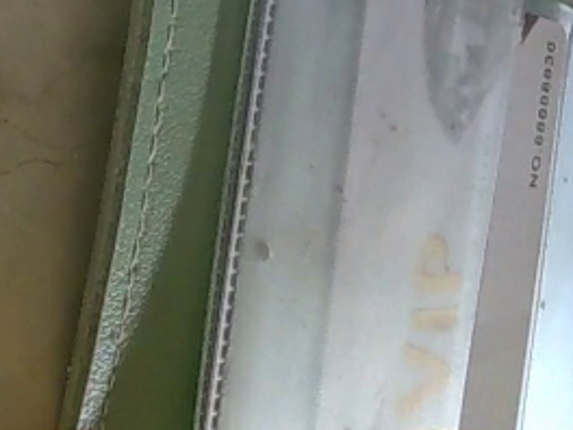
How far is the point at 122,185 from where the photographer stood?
0.293ft

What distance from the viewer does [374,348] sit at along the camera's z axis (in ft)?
0.391

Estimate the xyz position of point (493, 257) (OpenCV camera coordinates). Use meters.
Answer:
(0.034, 0.007, 0.141)

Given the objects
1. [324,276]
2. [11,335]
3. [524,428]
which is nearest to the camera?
[11,335]

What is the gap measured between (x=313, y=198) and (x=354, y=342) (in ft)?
0.072

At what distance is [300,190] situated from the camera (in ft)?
0.341

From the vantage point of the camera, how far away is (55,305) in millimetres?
93

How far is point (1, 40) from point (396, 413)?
0.076m

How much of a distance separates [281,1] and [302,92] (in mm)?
11

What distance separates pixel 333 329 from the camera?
0.112m

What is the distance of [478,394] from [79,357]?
7.5cm

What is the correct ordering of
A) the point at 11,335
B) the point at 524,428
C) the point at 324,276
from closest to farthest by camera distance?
the point at 11,335 < the point at 324,276 < the point at 524,428

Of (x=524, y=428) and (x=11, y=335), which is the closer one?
(x=11, y=335)

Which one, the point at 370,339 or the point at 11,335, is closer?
the point at 11,335

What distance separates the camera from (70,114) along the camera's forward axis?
0.298 ft

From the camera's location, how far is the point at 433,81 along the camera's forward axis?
4.80 inches

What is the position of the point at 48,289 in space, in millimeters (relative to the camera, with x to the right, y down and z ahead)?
(-26, 8, 92)

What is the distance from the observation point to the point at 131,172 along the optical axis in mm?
89

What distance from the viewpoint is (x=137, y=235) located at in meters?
0.091

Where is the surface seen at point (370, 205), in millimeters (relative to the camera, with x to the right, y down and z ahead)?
(11, -1, 115)

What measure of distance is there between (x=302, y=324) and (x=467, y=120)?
0.145ft
